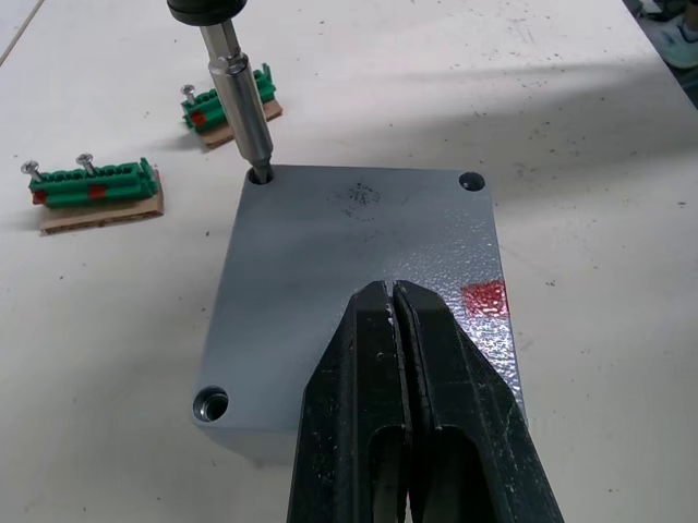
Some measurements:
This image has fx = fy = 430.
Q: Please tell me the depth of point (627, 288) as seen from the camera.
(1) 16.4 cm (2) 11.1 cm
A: (1)
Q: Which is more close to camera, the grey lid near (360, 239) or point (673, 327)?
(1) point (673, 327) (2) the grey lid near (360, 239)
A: (2)
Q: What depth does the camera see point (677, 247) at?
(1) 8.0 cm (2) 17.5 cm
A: (2)
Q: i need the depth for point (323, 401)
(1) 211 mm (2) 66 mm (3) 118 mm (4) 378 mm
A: (2)
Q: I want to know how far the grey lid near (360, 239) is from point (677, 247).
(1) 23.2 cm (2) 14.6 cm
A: (2)
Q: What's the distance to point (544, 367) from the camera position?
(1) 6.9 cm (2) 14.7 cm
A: (2)
